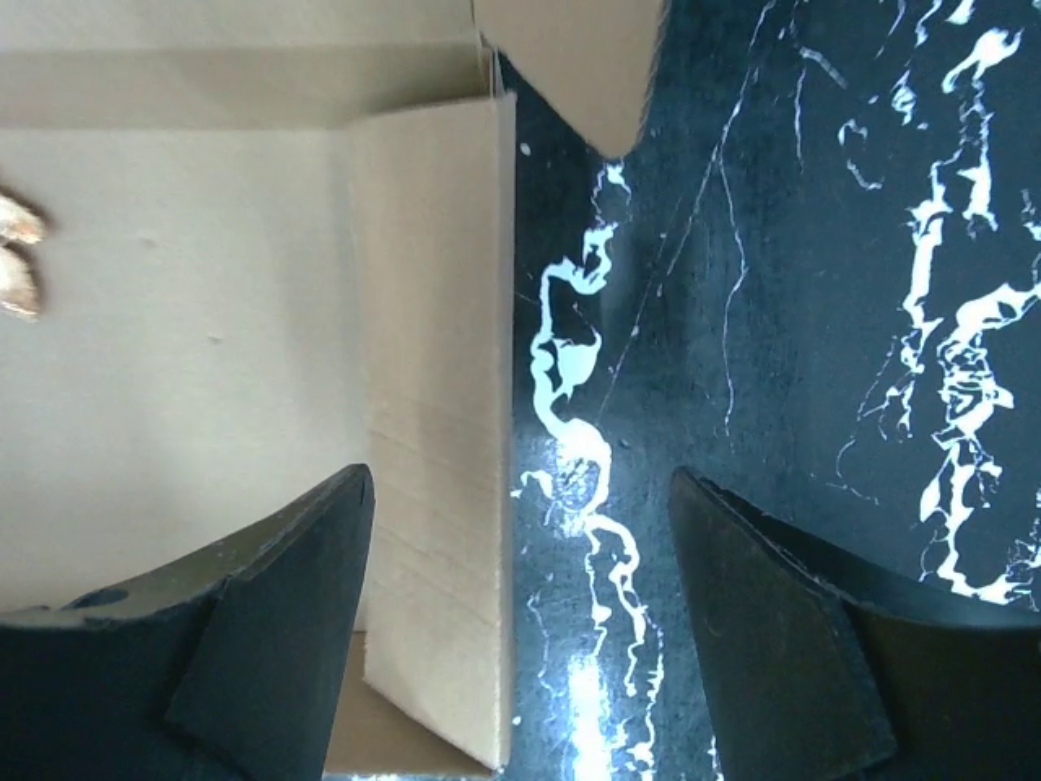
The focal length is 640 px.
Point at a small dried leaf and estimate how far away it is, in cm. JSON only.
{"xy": [20, 296], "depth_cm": 20.1}
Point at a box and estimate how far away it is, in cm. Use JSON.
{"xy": [269, 183], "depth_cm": 19.3}
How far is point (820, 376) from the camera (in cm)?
21.3
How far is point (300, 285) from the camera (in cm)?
20.2
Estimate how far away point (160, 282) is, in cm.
20.1
